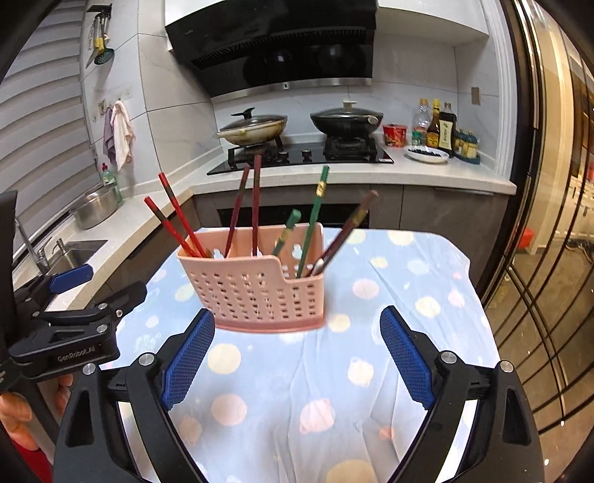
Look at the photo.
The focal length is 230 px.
**Question:** Which is farther out, the pink perforated utensil holder at column 260, row 294 or point column 234, row 324? Answer in JSON.
**Answer:** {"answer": "point column 234, row 324"}

**Question:** I need to know which of point column 312, row 200 and point column 343, row 383 is farther from the camera. Answer in JSON.
**Answer:** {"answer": "point column 312, row 200"}

**Question:** Point column 377, row 211 or point column 482, row 352, farther from camera? Answer in JSON.
**Answer:** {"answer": "point column 377, row 211"}

**Question:** How far from the camera would you say point column 403, row 84 is? In m, please. Answer in JSON.
**Answer:** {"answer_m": 0.906}

**Question:** What depth does the camera see point column 406, row 67 at? In m, please. Answer in JSON.
**Answer:** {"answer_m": 0.843}

